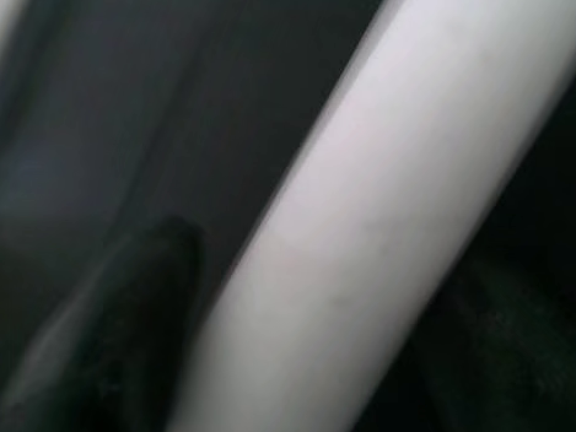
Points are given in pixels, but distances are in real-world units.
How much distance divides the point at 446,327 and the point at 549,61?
0.138 ft

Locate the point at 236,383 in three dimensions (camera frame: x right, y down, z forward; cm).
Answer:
(-0.8, 2.6, 7.5)

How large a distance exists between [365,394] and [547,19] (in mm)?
63

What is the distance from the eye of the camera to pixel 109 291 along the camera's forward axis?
6.6 centimetres

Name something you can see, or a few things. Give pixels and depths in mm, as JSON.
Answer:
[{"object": "white tube", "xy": [383, 200], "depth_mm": 72}]

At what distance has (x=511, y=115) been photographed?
0.071 m

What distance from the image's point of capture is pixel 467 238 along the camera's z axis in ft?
0.249

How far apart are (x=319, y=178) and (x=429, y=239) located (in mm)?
19

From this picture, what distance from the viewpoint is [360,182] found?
0.239ft

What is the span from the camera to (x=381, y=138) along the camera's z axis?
0.238 ft

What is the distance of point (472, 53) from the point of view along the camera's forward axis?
0.229 feet

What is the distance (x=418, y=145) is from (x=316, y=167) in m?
0.016

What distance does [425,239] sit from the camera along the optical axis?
7.3 cm

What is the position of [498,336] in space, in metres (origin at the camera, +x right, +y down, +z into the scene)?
(0.029, 0.016, 0.068)

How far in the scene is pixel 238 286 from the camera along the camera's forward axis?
8.0 cm
